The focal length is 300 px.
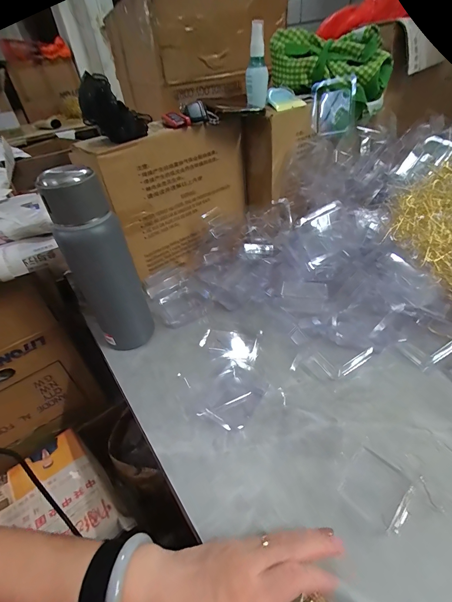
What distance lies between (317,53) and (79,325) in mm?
707

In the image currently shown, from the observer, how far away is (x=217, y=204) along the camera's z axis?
1.989ft

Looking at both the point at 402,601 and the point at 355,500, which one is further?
the point at 355,500

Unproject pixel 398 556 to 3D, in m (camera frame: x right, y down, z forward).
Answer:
(0.156, 0.231, 0.269)

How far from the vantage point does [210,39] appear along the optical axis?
615mm

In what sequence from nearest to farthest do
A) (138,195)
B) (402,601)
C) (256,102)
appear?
(402,601) → (138,195) → (256,102)

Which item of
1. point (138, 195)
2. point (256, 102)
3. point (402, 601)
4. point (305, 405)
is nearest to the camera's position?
point (402, 601)

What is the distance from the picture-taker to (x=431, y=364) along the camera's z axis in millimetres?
418

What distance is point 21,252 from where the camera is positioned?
443mm

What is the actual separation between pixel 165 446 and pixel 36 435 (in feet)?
1.69

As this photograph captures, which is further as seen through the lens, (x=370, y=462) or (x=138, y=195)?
(x=138, y=195)

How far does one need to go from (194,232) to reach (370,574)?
0.55m

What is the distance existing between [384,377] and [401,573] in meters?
0.21

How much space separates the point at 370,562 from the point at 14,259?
1.820 ft

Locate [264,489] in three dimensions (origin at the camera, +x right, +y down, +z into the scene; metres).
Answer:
(0.042, 0.203, 0.320)

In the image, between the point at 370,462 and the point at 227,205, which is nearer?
the point at 370,462

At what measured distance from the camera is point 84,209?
421 millimetres

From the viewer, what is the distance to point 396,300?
17.09 inches

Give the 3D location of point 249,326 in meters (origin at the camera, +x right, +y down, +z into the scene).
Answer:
(0.040, 0.043, 0.505)

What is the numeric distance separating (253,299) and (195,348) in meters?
0.13

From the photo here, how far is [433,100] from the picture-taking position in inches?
29.45

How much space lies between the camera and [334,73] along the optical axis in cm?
54.0

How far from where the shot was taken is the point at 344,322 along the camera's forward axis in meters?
0.46
